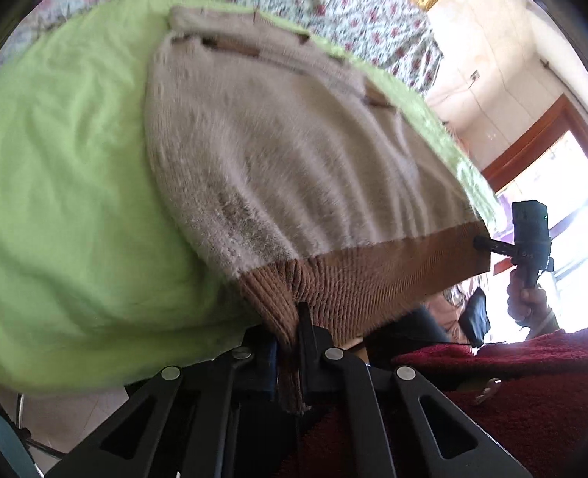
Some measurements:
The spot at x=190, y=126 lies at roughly 12.8 cm from the camera.
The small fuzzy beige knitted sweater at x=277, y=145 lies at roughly 16.3 cm from the camera.
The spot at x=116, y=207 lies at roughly 9.9 cm from the camera.
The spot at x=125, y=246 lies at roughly 9.6 cm from the camera.
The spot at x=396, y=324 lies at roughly 41.9 cm from the camera.
